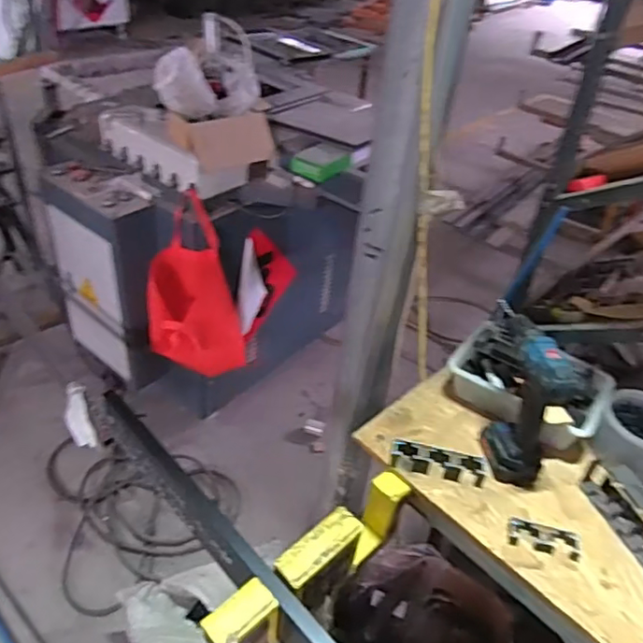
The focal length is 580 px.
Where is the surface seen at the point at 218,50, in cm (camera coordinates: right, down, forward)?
(-30.2, -79.0, 165.9)

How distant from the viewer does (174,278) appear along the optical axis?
1.514m

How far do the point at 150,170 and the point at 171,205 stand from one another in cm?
10.3

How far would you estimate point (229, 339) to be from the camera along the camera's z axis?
1601 millimetres

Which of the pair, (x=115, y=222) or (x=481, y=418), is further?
(x=115, y=222)

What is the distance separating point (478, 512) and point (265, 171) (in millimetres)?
1107

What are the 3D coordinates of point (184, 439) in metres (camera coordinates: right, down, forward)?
(-0.480, 0.413, 2.044)

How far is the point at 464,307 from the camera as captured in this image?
2.668m

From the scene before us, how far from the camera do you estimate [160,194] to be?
4.999ft

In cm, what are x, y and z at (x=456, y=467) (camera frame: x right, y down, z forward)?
(19.5, 21.1, 84.7)

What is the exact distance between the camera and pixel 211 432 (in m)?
2.084

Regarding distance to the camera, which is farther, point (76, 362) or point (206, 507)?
point (76, 362)

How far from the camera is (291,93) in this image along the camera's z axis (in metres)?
1.772

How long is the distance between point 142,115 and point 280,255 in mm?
559

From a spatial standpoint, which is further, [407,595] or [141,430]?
[407,595]

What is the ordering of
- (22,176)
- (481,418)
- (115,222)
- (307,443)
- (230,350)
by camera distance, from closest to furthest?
(481,418)
(115,222)
(230,350)
(307,443)
(22,176)

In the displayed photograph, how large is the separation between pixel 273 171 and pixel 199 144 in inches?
9.84

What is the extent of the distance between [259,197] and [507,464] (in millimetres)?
1012

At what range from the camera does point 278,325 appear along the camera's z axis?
6.923 feet

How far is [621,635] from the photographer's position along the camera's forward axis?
0.702 m

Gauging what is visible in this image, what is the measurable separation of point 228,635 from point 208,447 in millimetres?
1450

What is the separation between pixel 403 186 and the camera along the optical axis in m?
0.885

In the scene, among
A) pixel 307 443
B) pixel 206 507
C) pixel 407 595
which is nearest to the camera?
pixel 206 507
